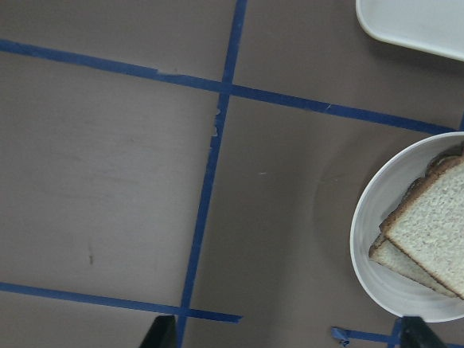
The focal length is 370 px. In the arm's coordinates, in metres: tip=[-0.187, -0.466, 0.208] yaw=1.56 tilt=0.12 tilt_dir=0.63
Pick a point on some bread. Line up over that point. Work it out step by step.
Bread: pixel (450, 224)
Going straight down, the gripper lands at: (254, 204)
Offset right in the image ≈ 0.184 m
Offset up in the image ≈ -0.018 m
Image right, in the arm's axes = (cos(yaw), sin(yaw)) = (cos(1.56), sin(1.56)) = (0.011, 1.000)
Image up, in the arm's axes = (-sin(yaw), cos(yaw)) = (-1.000, 0.011)
Move = offset right * image right + offset up * image up = 0.184 * (0.011, 1.000) + (-0.018) * (-1.000, 0.011) = (0.020, 0.184) m
Target = tip + move = (-0.187, -0.466) + (0.020, 0.184) = (-0.167, -0.282) m
Distance to move = sqrt(0.020^2 + 0.184^2) = 0.185 m
Already lined up (within 0.02 m)? 0.185 >= 0.02, so no
